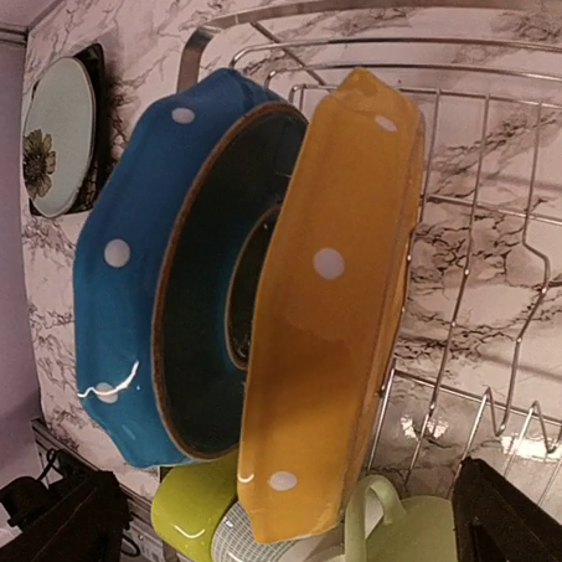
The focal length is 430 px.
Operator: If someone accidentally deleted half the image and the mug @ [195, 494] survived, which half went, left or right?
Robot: right
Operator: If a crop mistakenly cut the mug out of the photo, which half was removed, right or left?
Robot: left
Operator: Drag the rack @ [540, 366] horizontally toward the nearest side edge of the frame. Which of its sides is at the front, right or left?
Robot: right
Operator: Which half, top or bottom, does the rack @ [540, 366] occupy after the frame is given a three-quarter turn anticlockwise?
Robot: bottom
